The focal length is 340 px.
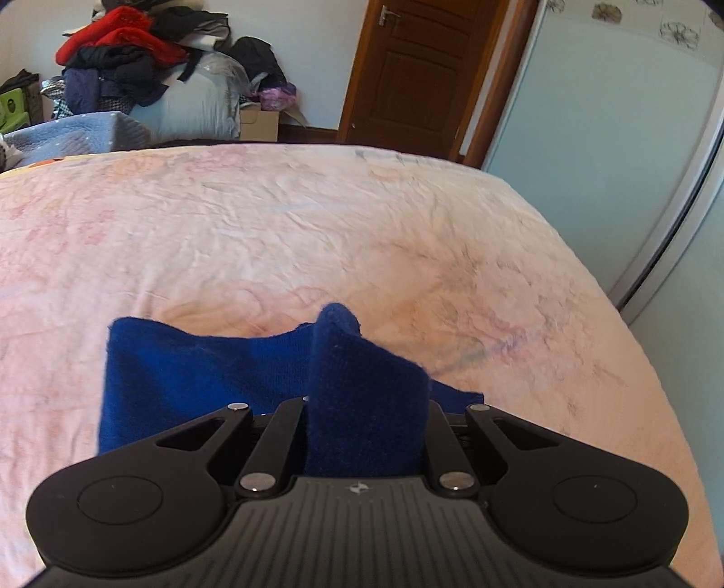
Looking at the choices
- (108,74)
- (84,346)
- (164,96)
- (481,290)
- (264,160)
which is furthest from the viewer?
(164,96)

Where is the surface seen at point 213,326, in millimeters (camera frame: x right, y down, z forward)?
(-109, 20, 240)

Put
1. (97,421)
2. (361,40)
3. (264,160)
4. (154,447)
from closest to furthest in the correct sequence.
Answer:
(154,447), (97,421), (264,160), (361,40)

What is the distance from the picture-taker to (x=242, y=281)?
0.912 feet

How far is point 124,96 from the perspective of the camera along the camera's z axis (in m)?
1.026

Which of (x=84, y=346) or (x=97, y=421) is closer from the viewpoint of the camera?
(x=97, y=421)

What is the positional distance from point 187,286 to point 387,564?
27.1cm

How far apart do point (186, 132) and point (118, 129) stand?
94.9 cm

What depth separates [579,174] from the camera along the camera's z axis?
2.465 ft

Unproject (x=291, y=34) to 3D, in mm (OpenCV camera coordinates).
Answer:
(-401, -1613, 1556)

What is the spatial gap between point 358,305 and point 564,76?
3.392 ft

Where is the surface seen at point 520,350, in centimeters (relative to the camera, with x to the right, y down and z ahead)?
(14.8, 4.6, 28.1)

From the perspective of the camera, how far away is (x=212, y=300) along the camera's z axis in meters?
0.257

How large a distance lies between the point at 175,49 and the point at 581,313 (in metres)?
1.851

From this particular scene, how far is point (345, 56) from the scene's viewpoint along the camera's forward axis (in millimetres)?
1737

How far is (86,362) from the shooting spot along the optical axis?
188 millimetres

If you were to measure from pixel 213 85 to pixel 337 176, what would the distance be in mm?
1397

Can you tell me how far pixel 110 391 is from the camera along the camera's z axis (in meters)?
0.149

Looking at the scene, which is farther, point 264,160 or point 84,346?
point 264,160

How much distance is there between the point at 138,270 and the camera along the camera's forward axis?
26.0cm

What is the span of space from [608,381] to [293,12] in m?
2.247

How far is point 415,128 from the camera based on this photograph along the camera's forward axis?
2159 mm
